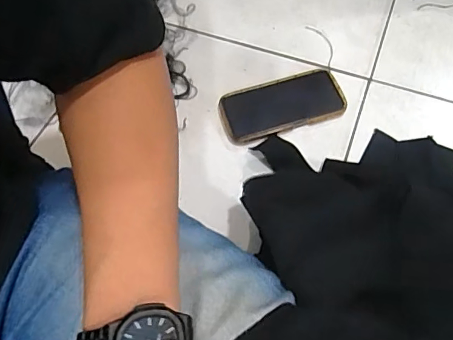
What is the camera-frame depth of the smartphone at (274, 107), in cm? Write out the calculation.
Opposite edges: (222, 126), (341, 89)
Real span across the view ≈ 17.3 cm
Span in the image = √((341 − 222)² + (126 − 89)²) = 125 px
Focal length ≈ 440 px
Depth = focal length × real span / span in the image = 440 × 17.3 / 125 = 60.9 cm
